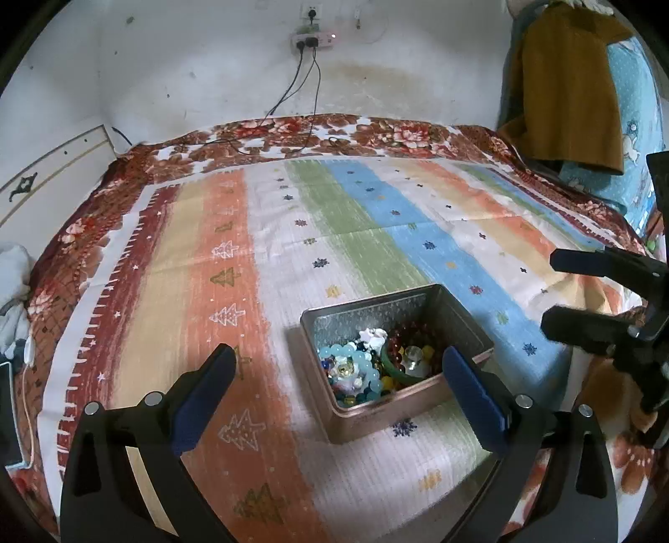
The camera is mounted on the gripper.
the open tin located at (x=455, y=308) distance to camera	22cm
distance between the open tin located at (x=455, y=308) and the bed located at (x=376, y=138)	92cm
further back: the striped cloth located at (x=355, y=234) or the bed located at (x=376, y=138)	the bed
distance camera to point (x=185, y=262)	34cm
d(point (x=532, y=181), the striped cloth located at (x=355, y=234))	100cm
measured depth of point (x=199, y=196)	51cm
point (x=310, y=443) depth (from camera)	17cm
